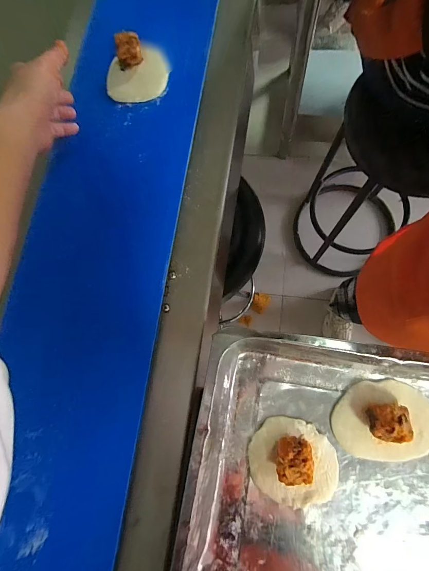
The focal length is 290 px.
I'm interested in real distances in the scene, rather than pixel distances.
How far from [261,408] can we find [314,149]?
3.720ft

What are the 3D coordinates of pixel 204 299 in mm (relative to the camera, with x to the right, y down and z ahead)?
(-12, 16, 342)

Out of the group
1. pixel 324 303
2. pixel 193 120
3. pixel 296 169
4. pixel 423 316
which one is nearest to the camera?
pixel 193 120

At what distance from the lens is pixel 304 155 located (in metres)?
1.194

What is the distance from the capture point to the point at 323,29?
1.226 m

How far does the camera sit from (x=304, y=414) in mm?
330

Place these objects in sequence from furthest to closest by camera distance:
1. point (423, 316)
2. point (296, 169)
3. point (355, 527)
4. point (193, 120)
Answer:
point (296, 169), point (423, 316), point (193, 120), point (355, 527)

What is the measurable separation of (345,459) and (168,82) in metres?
0.516

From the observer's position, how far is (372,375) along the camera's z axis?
0.323 meters

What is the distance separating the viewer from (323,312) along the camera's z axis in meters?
1.043

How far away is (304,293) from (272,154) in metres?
0.615

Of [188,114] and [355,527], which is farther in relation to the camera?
[188,114]

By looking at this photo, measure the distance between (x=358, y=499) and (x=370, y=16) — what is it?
2.316ft

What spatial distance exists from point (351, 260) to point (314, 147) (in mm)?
496

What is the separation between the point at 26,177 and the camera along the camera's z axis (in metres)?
0.253

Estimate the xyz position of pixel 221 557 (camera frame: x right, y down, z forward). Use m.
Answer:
(0.007, 0.290, 0.308)

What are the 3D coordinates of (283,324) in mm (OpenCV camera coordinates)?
(257, 146, 1074)

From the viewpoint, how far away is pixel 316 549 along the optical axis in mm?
308

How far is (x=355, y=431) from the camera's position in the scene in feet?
1.039

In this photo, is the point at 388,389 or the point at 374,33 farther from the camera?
the point at 374,33

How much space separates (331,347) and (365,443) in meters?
0.120

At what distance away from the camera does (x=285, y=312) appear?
1.072 m

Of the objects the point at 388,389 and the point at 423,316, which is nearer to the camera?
the point at 388,389
